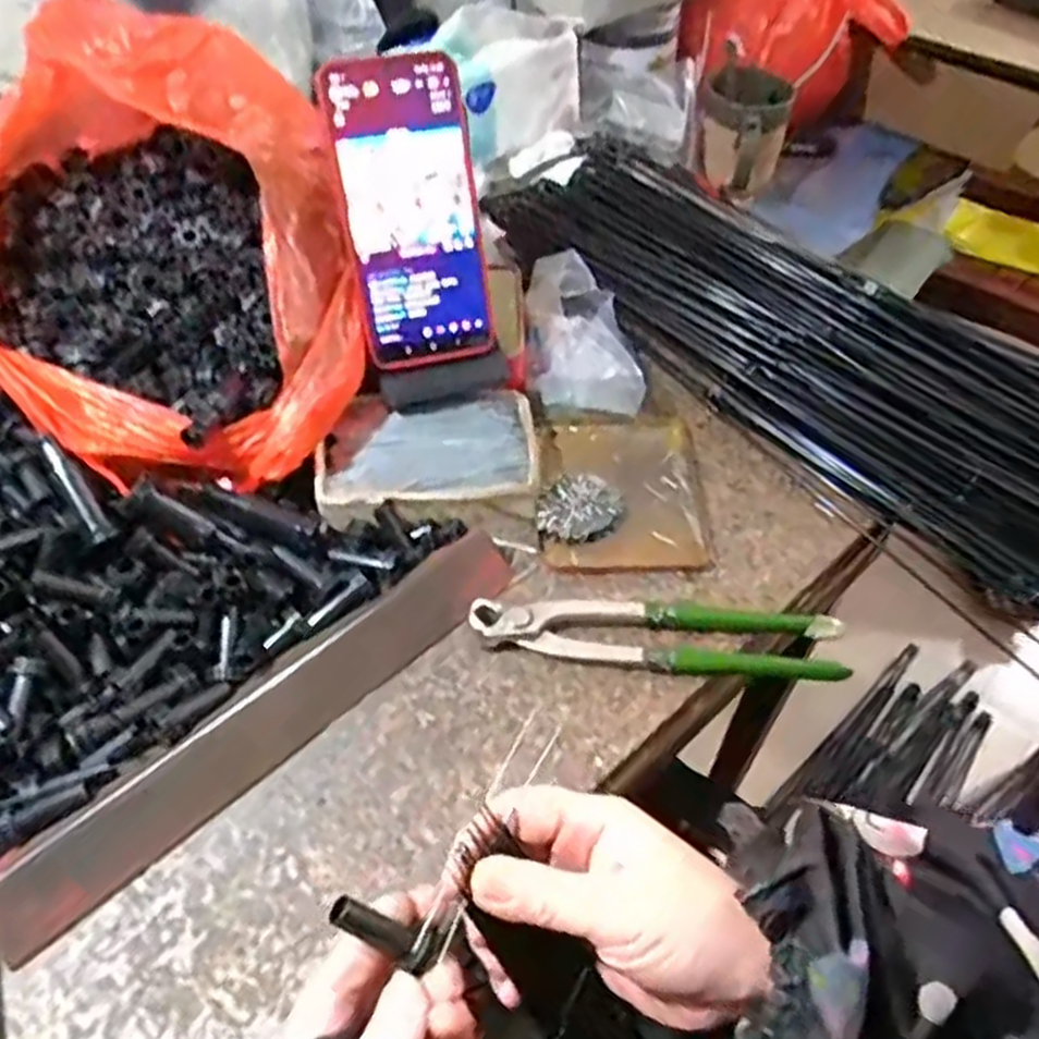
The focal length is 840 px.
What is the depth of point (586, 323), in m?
0.54
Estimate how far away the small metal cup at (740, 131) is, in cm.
79.9
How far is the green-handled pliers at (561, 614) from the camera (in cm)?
44.7
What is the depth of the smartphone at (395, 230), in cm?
47.6
